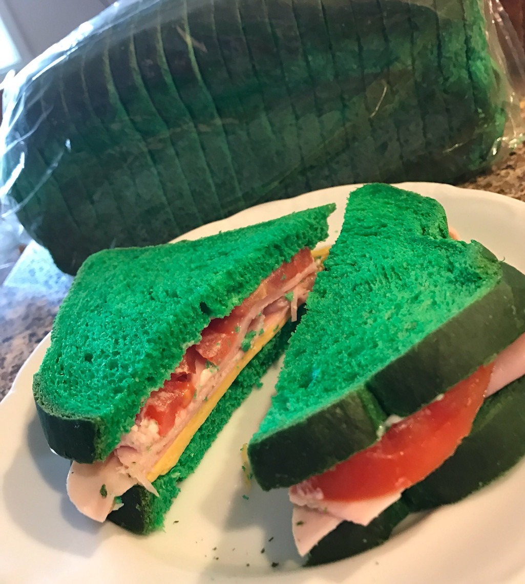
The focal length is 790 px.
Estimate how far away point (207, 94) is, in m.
0.285
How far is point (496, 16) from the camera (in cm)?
29.3
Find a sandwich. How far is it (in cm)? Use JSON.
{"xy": [166, 357], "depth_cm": 25.2}
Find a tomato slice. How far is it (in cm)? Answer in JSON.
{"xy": [407, 447], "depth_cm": 21.6}
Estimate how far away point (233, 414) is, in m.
0.281
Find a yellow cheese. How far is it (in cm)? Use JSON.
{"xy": [217, 394], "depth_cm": 27.2}
